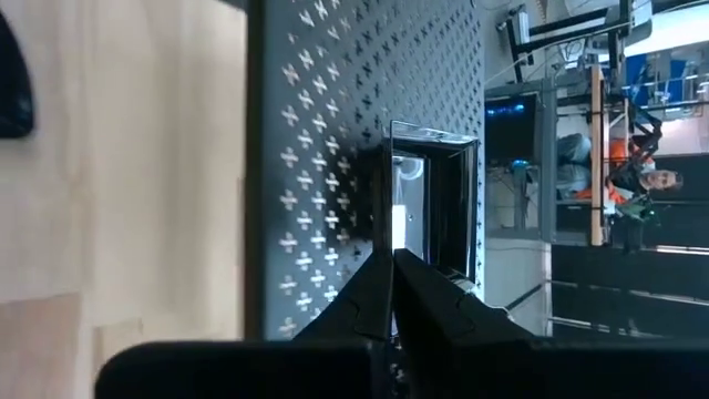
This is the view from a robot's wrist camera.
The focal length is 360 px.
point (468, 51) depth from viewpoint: 10 inches
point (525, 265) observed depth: 136 inches
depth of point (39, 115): 7 inches
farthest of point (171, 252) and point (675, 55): point (675, 55)
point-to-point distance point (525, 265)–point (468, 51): 142 inches
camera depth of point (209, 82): 10 inches
